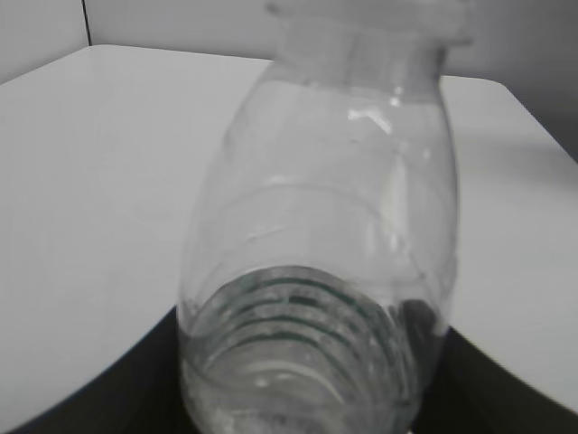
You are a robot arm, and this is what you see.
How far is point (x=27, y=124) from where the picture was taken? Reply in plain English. Point (x=27, y=124) lies at roughly 43 centimetres from the camera.
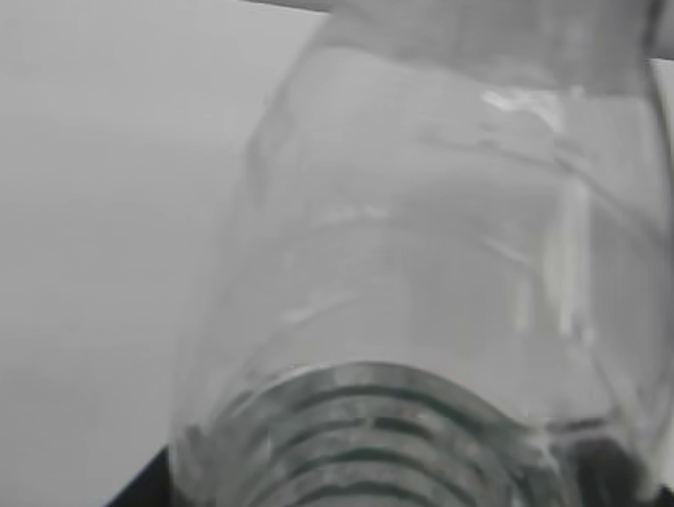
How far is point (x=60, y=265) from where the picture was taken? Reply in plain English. Point (x=60, y=265) lies at roughly 32 centimetres from the camera.
